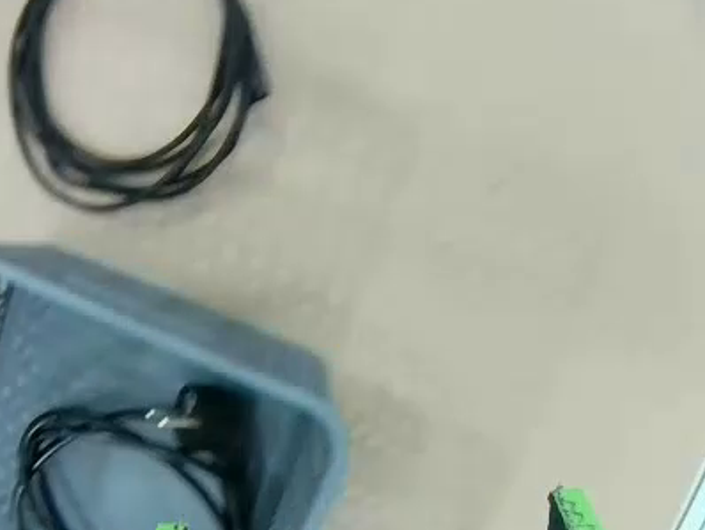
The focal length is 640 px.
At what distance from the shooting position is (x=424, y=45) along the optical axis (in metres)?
0.351

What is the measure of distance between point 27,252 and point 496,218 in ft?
0.838

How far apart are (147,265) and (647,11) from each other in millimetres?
340

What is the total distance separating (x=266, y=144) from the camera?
355 millimetres

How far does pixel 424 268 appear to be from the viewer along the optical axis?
36.2 centimetres

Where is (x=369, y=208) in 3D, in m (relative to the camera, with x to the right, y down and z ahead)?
(0.009, -0.032, 0.359)

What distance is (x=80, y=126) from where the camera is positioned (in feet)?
1.154

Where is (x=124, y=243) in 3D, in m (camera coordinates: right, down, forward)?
(-0.133, -0.014, 0.359)

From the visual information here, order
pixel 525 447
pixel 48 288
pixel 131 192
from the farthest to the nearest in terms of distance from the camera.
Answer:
pixel 525 447
pixel 131 192
pixel 48 288

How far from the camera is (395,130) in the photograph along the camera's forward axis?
1.165 feet

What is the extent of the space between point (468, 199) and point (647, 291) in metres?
0.126

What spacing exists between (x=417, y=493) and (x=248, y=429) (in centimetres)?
10.9

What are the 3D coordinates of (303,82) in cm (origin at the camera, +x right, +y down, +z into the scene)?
(-2.8, -10.3, 35.2)

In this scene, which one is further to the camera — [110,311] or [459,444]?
[459,444]

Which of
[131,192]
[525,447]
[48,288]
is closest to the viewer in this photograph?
[48,288]

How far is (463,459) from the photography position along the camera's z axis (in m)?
0.371

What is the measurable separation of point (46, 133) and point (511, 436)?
331mm

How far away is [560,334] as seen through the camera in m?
0.366

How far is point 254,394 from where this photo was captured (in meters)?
0.363

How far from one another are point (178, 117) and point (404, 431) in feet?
0.739

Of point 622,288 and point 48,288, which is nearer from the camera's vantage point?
point 48,288

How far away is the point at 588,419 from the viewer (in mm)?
370

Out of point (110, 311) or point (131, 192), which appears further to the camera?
point (131, 192)
